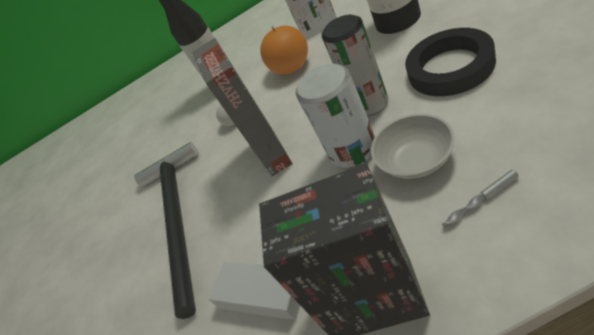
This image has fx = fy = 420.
<question>If you measured from the camera, would the bowl at pixel <413, 146> or the box at pixel <341, 255> be closer?</question>
<answer>The box.</answer>
<question>Which is farther from the spot the photo was taken from, the spot at pixel <24, 288> or the spot at pixel <343, 269>?</question>
<answer>The spot at pixel <24, 288>.</answer>
<question>Tell me: the spot at pixel <323, 137> or the spot at pixel <228, 126>, which is nearer the camera?</question>
<answer>The spot at pixel <323, 137>.</answer>
<question>How far away from the viewer does the spot at pixel <241, 108> sit, in centimeters?</question>
<answer>51.2 centimetres.</answer>
